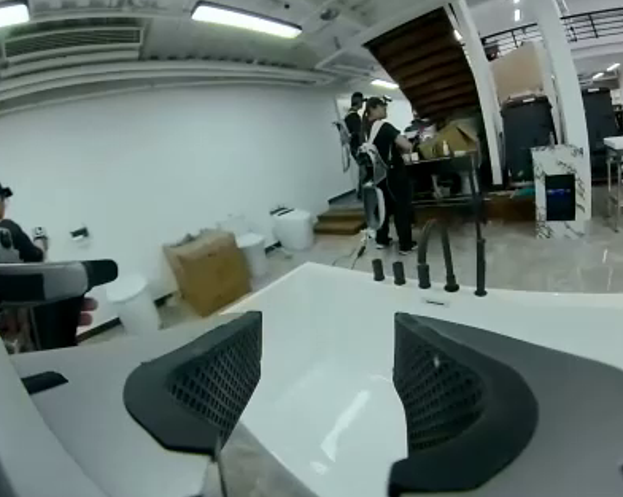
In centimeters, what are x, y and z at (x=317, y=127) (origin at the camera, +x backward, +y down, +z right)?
(-397.4, -218.1, 9.4)

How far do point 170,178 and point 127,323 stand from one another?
1.638 m

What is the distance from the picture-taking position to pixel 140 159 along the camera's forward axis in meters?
2.267

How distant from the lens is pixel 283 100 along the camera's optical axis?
341.7 cm

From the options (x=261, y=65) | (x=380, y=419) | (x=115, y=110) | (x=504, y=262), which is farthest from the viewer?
(x=261, y=65)

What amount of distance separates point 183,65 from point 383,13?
2.559m

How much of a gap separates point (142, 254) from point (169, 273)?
385mm

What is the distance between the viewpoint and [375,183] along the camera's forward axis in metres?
2.114

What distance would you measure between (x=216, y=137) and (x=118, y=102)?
128.7 centimetres

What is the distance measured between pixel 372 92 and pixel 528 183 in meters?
4.119

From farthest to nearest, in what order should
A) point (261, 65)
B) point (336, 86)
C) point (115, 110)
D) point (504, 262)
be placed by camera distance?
1. point (336, 86)
2. point (261, 65)
3. point (115, 110)
4. point (504, 262)

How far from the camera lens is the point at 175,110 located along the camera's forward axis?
2411mm

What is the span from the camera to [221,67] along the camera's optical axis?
2226 mm

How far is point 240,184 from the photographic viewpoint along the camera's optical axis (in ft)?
10.316

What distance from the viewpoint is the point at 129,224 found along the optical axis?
2.294 meters

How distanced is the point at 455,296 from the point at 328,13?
2533 mm

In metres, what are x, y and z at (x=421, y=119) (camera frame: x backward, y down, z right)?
(-3.262, -2.020, 1.797)

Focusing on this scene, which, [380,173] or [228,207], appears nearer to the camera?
[380,173]

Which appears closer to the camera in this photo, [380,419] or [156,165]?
[380,419]

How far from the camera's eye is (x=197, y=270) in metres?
2.089

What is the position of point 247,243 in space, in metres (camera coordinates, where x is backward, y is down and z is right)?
(-2.689, -0.042, -0.727)

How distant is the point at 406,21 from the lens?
200.5 centimetres

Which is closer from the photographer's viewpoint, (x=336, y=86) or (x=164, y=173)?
(x=164, y=173)
